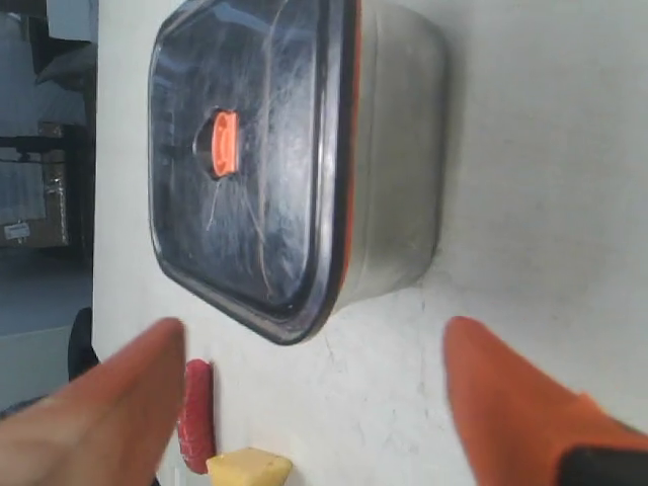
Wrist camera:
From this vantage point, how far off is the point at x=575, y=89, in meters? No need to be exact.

Its depth is about 0.17 meters.

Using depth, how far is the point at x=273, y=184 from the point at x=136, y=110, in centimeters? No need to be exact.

Around 55 centimeters.

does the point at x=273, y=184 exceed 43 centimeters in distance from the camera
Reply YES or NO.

NO

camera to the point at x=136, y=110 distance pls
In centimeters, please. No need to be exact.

Roughly 67 centimeters.

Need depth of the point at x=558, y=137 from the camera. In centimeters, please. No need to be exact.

Roughly 18 centimeters from the viewpoint.

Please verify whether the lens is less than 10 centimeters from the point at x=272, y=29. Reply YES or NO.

NO

